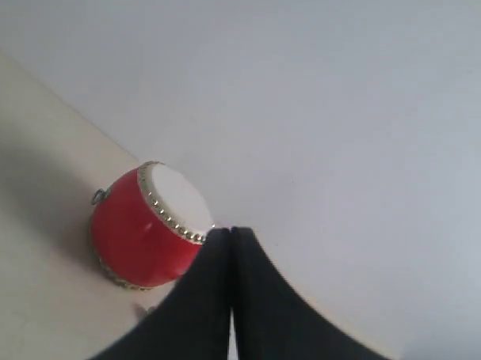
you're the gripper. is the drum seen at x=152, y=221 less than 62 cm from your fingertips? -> yes
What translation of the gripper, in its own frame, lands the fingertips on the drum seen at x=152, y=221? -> 7.9 cm left, then 14.1 cm down, then 25.8 cm forward
